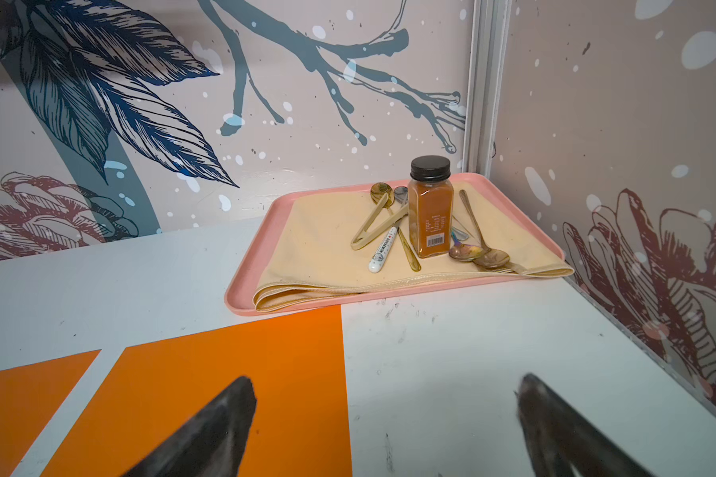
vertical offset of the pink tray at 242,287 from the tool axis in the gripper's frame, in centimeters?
down: 10.3
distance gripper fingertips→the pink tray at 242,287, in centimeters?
27.4
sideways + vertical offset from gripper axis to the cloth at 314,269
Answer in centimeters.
left: 8.4 / down: 8.9
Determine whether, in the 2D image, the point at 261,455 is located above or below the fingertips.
below
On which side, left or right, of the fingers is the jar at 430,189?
right
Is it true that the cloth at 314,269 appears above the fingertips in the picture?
yes
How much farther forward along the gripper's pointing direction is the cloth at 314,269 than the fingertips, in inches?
8.1
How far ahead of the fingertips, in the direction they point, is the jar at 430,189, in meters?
0.212
